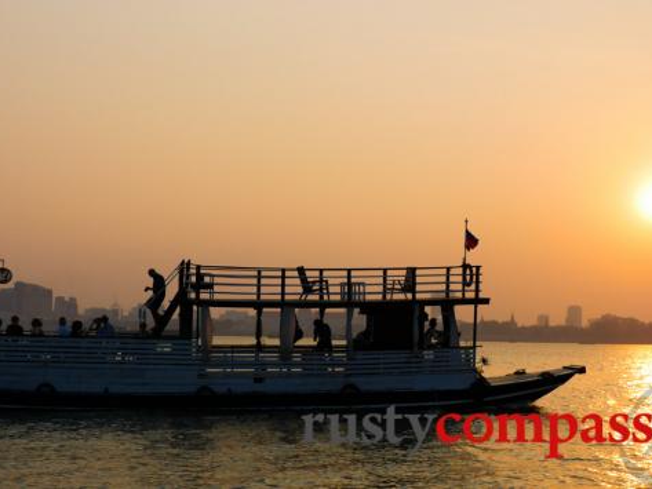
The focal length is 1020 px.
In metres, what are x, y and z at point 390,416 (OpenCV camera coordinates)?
(1.80, 4.78, 28.45)

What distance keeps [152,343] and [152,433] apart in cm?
266

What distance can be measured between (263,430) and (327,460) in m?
3.90

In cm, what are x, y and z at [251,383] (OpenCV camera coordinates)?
(-207, 387, 2843)

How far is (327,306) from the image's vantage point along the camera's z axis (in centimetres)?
2910

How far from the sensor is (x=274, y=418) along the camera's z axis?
94.4 feet

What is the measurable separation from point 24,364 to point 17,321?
4.06 feet

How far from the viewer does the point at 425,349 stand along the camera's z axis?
29.3 meters

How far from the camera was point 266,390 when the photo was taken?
28339 millimetres

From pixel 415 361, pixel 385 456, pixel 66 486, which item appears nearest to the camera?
pixel 66 486

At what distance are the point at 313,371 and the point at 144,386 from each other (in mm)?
4686

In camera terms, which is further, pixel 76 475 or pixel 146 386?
pixel 146 386

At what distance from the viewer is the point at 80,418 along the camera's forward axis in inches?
1124

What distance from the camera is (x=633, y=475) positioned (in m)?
24.2

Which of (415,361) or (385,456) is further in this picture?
(415,361)

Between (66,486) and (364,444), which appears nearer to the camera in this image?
(66,486)

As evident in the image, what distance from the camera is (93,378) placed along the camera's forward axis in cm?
2774

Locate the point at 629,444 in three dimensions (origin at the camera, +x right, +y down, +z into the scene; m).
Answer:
(8.94, 5.90, 30.33)

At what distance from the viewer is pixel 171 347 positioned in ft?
91.8

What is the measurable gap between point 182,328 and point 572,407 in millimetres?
24316

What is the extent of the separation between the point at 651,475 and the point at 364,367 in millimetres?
8247

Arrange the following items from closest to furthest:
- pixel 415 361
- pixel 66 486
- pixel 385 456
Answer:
1. pixel 66 486
2. pixel 385 456
3. pixel 415 361

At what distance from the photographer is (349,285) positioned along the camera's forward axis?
29294mm
